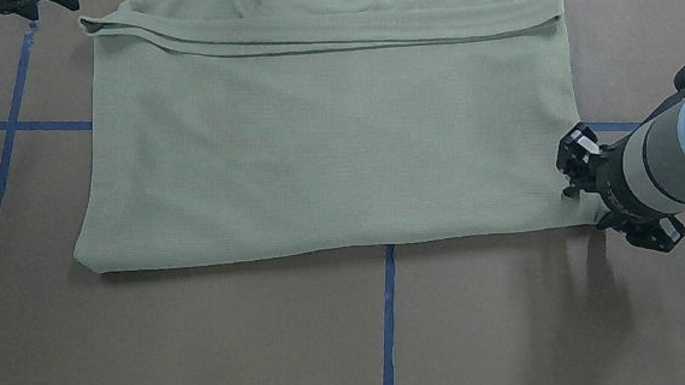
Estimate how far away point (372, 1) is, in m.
0.94
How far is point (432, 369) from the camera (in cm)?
80.5
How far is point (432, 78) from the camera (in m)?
0.91
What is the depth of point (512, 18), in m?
0.93
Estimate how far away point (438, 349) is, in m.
0.82
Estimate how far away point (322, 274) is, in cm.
84.1
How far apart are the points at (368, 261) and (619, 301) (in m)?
0.25
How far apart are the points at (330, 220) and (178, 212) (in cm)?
15.1
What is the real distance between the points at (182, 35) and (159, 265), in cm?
26.4
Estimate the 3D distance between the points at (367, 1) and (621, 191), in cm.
41.6
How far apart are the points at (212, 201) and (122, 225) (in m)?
0.09
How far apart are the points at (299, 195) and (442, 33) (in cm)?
24.6
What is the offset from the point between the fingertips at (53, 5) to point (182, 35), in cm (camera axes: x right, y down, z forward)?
9.5, 0.4, 10.8
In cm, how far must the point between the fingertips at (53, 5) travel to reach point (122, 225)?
22.2
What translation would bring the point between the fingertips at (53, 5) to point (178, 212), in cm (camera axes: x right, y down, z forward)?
11.5, 20.0, 2.2
